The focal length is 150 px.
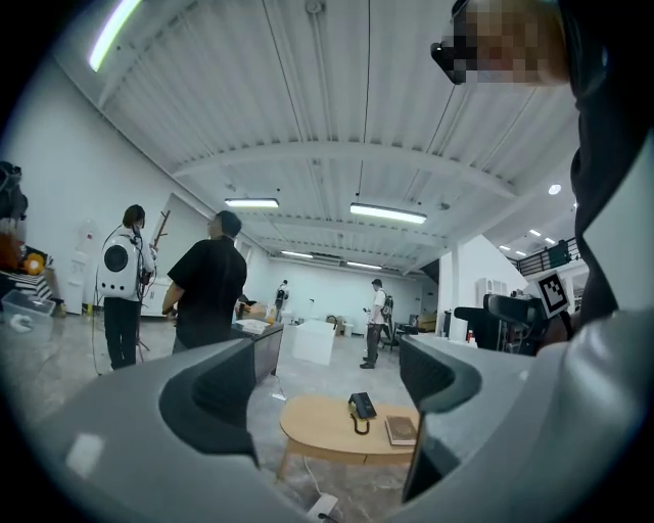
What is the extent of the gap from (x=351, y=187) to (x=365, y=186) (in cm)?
21.7

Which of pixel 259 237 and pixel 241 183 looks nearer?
pixel 241 183

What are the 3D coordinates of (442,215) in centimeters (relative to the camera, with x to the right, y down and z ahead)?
(198.0, -85.4, 223.0)

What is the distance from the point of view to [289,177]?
2136 mm

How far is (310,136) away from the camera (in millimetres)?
1431

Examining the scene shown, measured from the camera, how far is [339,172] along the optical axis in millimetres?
1914

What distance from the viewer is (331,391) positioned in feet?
5.232

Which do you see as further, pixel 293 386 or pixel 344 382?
pixel 344 382

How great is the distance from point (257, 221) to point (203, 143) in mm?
2106

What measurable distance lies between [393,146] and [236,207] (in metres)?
3.463

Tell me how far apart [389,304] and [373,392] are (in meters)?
1.794

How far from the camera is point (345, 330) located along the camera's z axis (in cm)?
493.1

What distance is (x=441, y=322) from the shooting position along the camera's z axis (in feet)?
9.497

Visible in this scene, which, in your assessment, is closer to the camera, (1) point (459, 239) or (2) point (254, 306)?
(1) point (459, 239)

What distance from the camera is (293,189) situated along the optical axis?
7.937 ft

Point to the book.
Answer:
(400, 430)

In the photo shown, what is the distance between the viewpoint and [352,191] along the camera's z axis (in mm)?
2256

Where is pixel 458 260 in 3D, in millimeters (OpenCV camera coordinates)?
(2418, -63, 2362)
